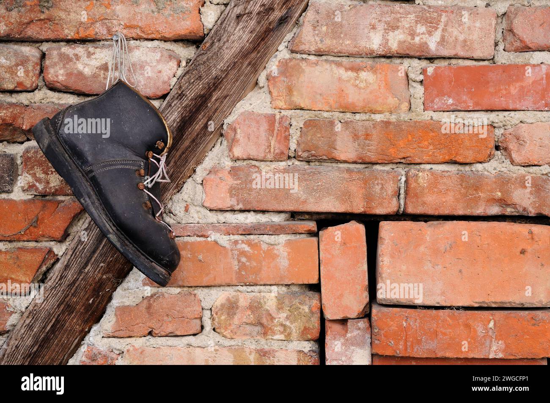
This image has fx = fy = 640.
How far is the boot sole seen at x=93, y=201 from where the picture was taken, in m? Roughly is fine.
roughly 0.81 m

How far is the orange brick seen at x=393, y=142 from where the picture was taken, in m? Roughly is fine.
roughly 0.88 m

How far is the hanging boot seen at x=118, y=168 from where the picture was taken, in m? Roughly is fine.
roughly 0.82 m

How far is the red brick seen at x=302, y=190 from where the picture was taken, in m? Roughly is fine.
roughly 0.88 m

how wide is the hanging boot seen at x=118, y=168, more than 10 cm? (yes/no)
yes

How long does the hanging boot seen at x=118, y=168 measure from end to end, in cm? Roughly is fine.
roughly 32 cm

